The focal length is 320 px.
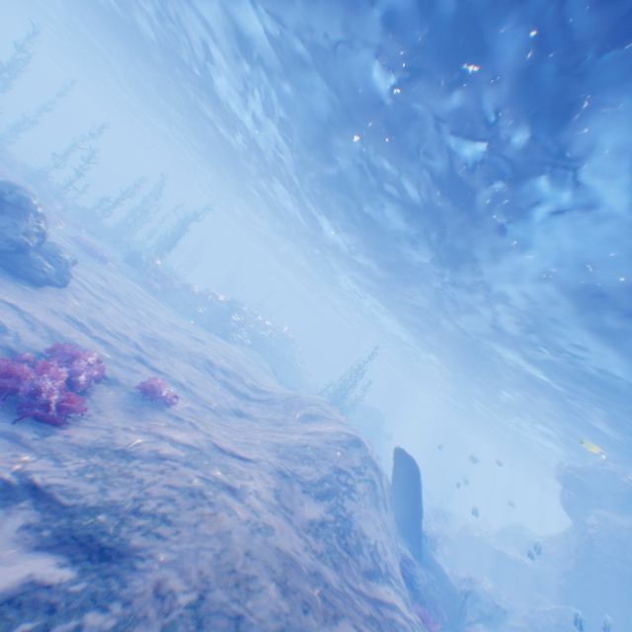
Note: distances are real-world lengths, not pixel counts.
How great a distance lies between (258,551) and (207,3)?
19399 millimetres

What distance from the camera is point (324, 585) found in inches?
195

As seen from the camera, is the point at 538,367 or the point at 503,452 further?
the point at 503,452

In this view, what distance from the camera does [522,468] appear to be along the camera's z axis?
50.2 m

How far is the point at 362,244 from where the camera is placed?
2277cm

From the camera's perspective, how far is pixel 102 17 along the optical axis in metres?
23.0

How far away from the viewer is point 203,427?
29.1 feet

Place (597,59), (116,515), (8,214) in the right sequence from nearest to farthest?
(116,515) < (597,59) < (8,214)

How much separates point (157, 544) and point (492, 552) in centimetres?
2824

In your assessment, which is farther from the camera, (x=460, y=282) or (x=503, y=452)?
(x=503, y=452)

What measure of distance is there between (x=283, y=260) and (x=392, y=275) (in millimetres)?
30407

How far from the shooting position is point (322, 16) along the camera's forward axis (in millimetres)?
10086

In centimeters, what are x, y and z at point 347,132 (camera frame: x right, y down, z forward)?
(137, -806, 1390)

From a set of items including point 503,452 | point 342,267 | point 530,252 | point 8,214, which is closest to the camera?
point 8,214

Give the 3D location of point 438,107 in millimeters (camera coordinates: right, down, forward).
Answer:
(3796, -6449, 9758)

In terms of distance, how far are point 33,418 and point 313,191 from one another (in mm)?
19333

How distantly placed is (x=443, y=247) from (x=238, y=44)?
13.4 metres

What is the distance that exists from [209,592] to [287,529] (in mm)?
2498

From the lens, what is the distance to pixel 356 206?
61.7 feet

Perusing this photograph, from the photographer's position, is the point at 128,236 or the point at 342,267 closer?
the point at 342,267

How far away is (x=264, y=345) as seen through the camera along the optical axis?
3288 centimetres

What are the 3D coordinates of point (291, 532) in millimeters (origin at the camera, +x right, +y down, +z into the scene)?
(-461, 4132, 6023)

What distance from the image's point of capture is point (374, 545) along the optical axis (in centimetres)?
757
